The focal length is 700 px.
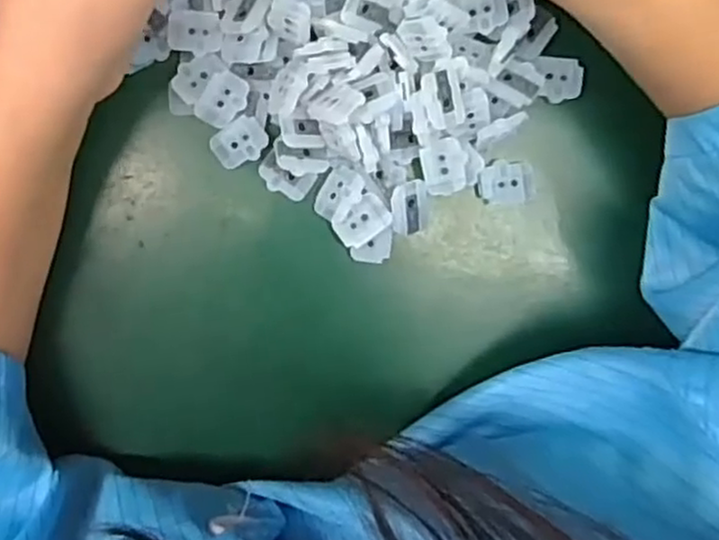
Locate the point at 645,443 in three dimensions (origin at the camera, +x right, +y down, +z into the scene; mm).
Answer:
(87, 51, 256)

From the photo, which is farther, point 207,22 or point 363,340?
point 363,340

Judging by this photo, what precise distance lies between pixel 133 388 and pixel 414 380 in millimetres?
112

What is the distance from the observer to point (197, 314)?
11.29 inches

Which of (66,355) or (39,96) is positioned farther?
(66,355)

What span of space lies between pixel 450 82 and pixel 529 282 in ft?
0.29

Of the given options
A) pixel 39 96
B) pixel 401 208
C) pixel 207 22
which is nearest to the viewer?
pixel 39 96

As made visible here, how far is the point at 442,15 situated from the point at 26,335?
0.20 metres

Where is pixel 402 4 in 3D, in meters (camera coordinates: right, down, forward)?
(0.016, -0.101, 0.261)

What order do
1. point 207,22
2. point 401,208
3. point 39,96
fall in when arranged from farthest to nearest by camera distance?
point 401,208, point 207,22, point 39,96

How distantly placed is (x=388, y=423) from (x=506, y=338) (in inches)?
2.26

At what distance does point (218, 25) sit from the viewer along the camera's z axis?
0.25m

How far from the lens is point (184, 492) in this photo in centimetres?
25.0

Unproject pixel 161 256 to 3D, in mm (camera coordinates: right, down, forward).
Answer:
(-81, -5, 280)

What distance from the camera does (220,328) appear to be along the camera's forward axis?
0.29 metres

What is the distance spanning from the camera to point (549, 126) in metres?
0.29

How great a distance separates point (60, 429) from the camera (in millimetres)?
277

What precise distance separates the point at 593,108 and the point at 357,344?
0.435 feet

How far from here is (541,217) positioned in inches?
11.76

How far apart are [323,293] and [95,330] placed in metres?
0.09

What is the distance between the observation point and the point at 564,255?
30.2cm

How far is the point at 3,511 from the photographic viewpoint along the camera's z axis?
0.24m

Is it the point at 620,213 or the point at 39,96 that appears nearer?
the point at 39,96
